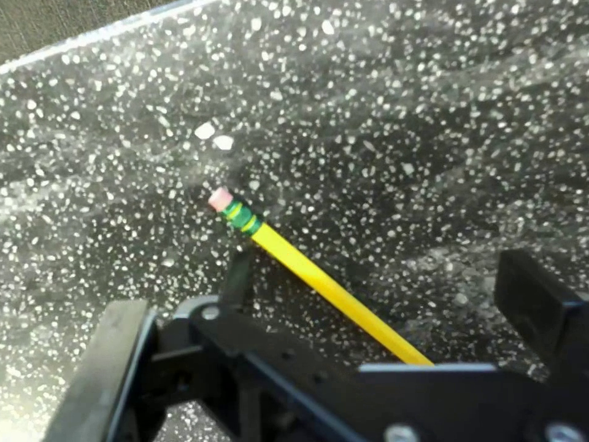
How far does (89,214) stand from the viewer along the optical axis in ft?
0.553

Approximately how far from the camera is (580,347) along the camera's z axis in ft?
0.312

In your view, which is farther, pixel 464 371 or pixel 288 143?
pixel 288 143

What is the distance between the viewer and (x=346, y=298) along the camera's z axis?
17.3 cm

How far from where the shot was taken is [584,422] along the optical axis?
0.234 ft

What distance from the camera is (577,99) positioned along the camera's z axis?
0.153 m

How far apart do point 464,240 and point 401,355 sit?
0.172ft

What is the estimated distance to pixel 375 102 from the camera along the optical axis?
0.500 feet

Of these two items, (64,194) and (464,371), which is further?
(64,194)

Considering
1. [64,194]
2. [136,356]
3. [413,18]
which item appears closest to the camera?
[136,356]

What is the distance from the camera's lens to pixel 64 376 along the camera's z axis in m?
0.193

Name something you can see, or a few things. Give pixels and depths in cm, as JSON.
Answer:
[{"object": "pencil", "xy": [328, 285], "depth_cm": 17.1}]

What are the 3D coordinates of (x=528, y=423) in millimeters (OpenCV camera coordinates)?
(41, 36, 79)

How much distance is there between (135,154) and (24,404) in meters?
0.126

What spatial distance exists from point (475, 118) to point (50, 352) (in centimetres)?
19.0

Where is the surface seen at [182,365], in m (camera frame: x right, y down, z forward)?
(-0.028, 0.036, 0.113)

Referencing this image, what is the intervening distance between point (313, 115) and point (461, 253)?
78 mm

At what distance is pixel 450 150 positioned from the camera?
0.157 meters
